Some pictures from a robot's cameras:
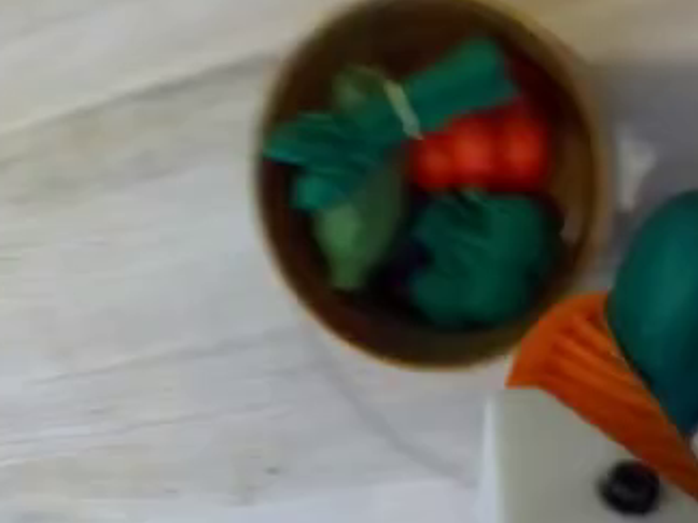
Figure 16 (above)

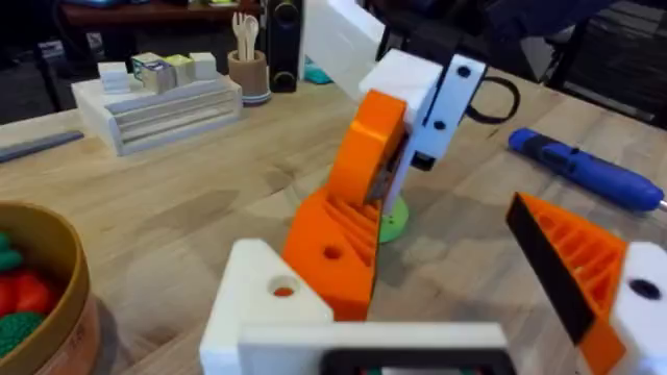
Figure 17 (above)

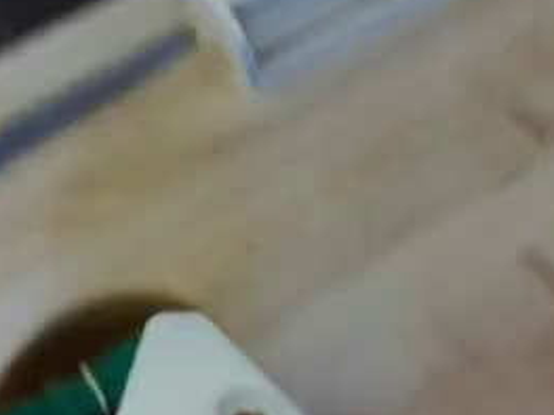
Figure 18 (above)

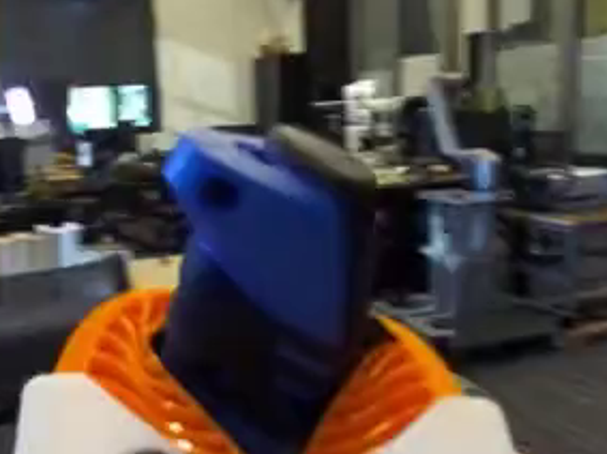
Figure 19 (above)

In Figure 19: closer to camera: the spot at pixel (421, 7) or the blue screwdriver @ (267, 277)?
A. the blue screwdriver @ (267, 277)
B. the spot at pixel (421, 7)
A.
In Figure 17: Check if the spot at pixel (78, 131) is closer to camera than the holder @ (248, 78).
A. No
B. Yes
B.
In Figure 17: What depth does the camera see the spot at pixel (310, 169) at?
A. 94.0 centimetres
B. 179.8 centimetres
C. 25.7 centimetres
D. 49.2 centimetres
D.
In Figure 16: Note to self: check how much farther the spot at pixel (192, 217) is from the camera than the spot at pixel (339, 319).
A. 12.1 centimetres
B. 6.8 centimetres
A.
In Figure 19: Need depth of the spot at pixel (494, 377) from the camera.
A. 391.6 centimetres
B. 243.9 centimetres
A.
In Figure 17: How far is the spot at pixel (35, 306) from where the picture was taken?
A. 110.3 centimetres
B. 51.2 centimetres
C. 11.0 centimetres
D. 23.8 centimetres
D.
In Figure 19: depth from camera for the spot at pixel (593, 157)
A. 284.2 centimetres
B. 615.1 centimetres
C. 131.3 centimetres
B.
